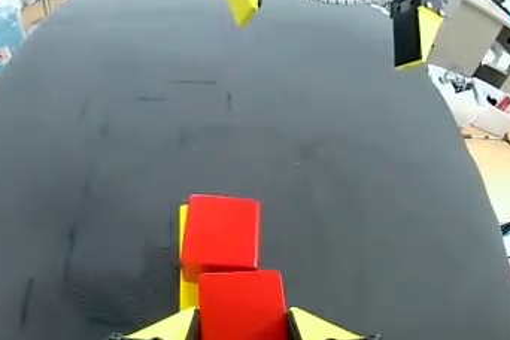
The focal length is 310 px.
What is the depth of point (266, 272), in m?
0.112
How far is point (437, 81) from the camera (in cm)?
152.4
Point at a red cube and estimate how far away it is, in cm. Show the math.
Position in the image: (243, 306)
Opposite edges: (199, 315), (286, 310)
Apparent span = √((286 - 199)² + (315 - 310)²) = 87 px
Actual span ≈ 3.0 cm
Depth = focal length · actual span / apparent span = 310 · 3.0 / 87 = 10.7 cm
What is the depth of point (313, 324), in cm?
9.5
